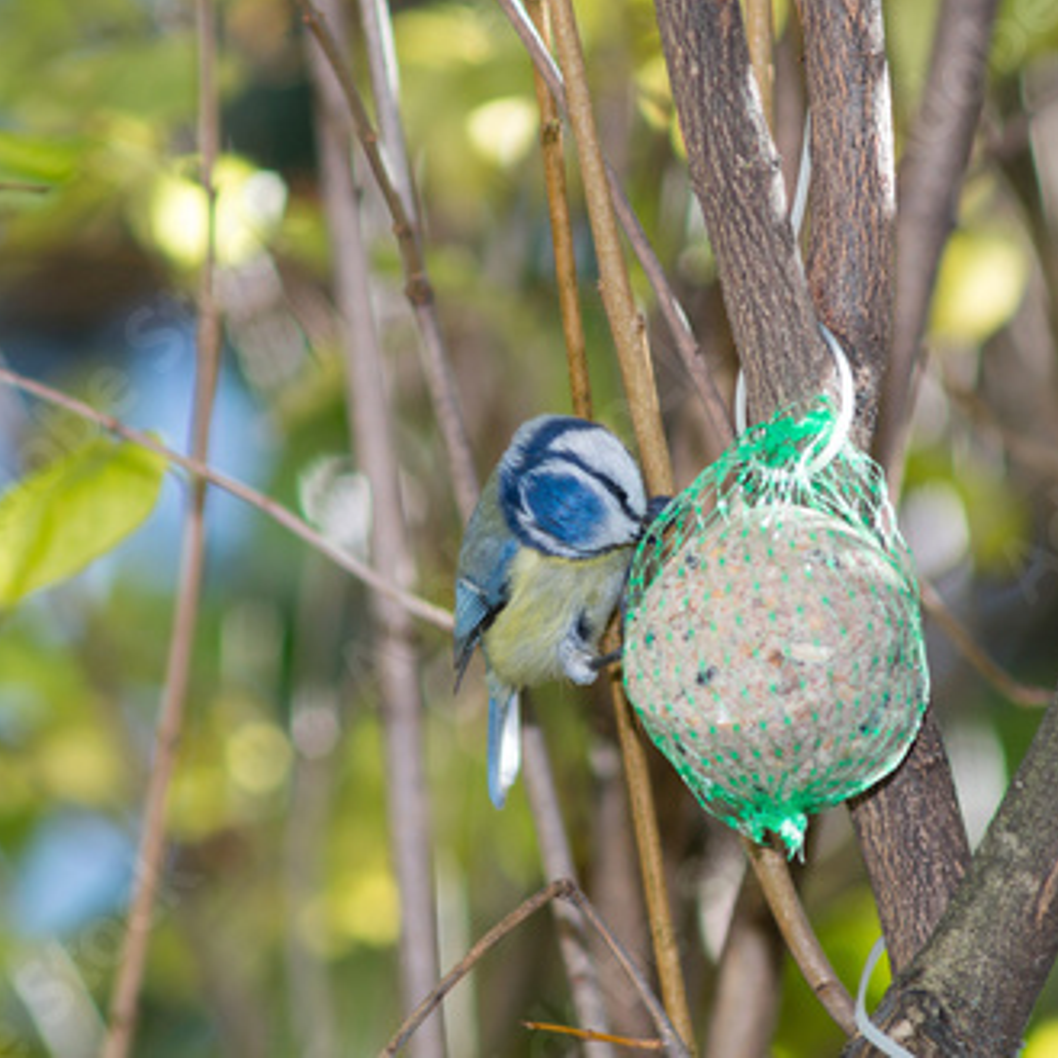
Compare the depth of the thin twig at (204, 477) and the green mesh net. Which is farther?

The thin twig

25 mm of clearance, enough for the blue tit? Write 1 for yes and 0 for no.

0

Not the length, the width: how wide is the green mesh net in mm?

Approximately 64 mm

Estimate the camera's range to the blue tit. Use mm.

Approximately 698 mm

